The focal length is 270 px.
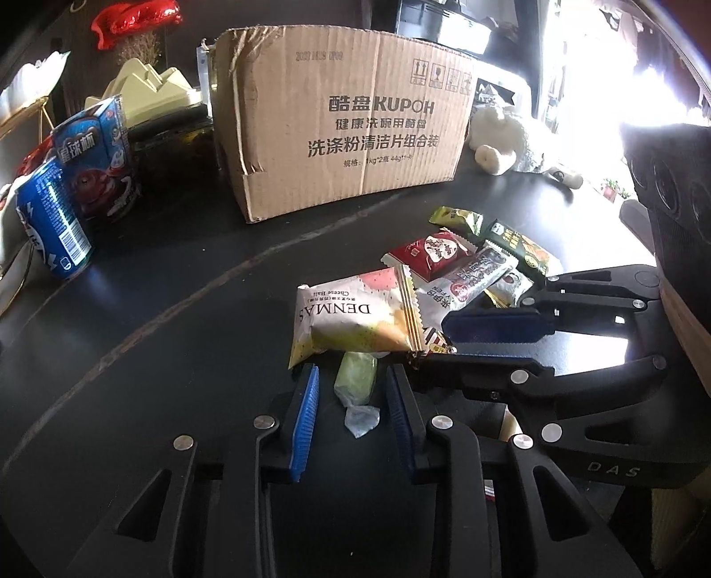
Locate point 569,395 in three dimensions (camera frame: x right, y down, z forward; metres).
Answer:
(0.071, 0.031, 0.064)

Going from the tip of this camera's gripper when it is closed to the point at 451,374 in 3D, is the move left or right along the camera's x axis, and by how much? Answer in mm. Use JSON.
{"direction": "right", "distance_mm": 43}

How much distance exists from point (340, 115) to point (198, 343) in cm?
17.7

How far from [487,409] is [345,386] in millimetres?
77

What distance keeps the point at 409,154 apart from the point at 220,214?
0.586 feet

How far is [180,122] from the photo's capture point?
8.31 inches

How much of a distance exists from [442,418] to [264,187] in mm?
180

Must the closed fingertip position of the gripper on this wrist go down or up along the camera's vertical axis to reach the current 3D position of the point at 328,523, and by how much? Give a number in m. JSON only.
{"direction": "down", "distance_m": 0.058}

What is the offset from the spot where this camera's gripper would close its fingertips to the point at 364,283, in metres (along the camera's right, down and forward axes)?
(0.006, -0.044, 0.006)

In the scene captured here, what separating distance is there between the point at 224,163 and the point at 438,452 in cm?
26.9

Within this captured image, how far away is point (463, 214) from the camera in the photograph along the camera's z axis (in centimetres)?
21.7

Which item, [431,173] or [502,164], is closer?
[431,173]

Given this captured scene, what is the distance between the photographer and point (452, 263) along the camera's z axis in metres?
0.17

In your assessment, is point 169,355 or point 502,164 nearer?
point 169,355

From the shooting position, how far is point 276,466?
0.204ft

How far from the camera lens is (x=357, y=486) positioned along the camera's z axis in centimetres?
9.9

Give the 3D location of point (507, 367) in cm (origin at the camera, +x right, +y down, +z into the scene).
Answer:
(5.9, 2.5, 9.0)

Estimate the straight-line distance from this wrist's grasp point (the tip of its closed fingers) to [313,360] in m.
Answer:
0.02

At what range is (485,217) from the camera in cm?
24.4

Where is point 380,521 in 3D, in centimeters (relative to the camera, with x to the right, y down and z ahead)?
(1.2, 9.4, 8.9)

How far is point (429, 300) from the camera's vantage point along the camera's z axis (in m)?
0.15

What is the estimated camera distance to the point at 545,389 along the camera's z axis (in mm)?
72

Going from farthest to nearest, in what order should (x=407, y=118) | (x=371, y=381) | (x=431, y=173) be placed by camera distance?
(x=431, y=173) → (x=407, y=118) → (x=371, y=381)

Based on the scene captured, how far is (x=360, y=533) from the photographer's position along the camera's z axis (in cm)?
8.5

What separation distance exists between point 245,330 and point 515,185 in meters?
0.40

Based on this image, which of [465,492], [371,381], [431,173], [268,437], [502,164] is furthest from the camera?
[502,164]

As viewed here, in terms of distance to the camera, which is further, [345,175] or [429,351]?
[345,175]
